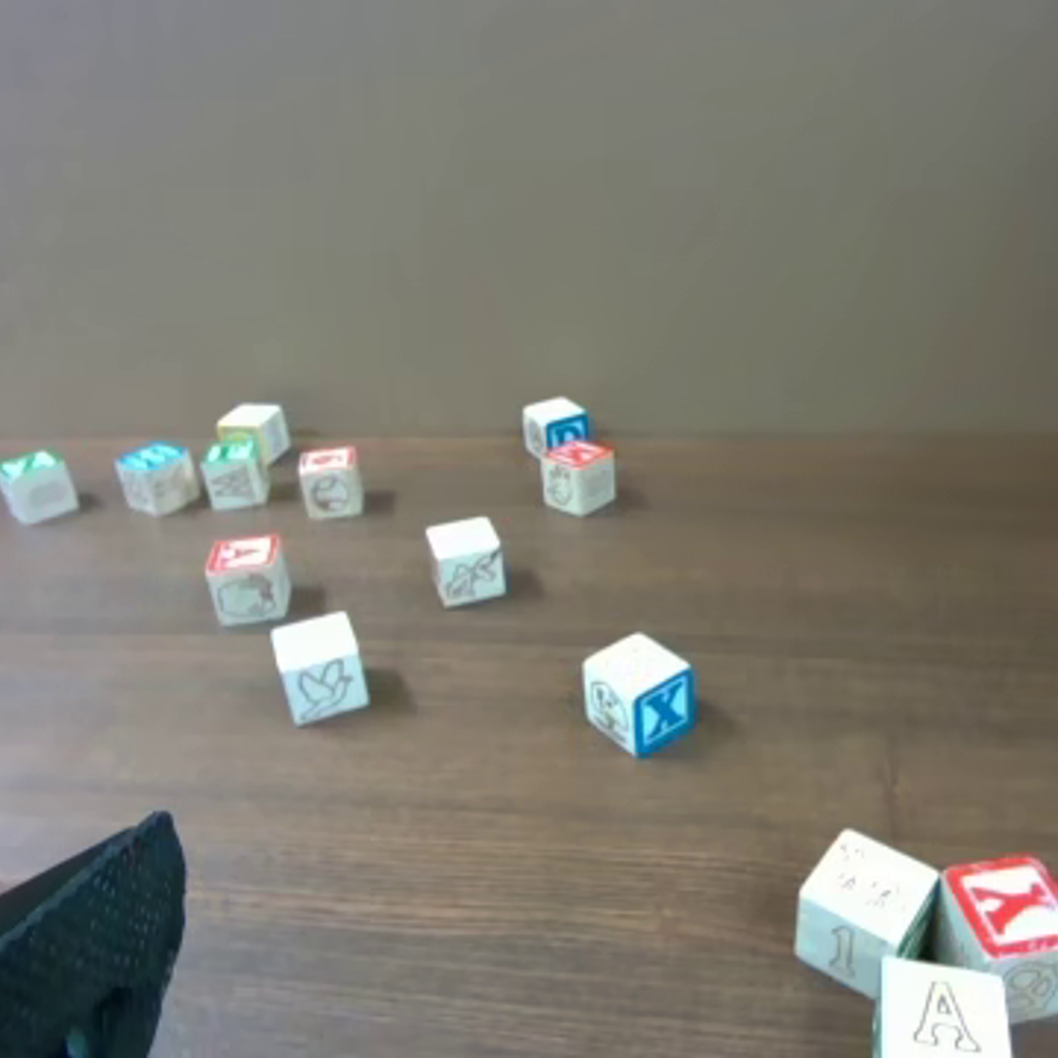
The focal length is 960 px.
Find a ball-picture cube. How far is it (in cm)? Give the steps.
Position in the image: (315, 645)
Endpoints: (308, 622), (332, 716)
Apparent size = √((332 - 308)² + (716 - 622)²) = 97 px
Actual size ≈ 3.9 cm
Depth = focal length × actual size / apparent size = 960 × 3.9 / 97 = 38.6 cm
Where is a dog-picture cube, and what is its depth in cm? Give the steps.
Position in the image: (636, 677)
Endpoints: (615, 643), (666, 746)
Apparent size = √((666 - 615)² + (746 - 643)²) = 115 px
Actual size ≈ 4.3 cm
Depth = focal length × actual size / apparent size = 960 × 4.3 / 115 = 35.9 cm
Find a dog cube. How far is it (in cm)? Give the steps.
Position in the image: (865, 900)
Endpoints: (830, 975), (895, 854)
Apparent size = √((895 - 830)² + (975 - 854)²) = 137 px
Actual size ≈ 3.9 cm
Depth = focal length × actual size / apparent size = 960 × 3.9 / 137 = 27.3 cm
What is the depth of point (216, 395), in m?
0.630
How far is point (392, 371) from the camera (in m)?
0.612
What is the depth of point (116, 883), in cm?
8.4
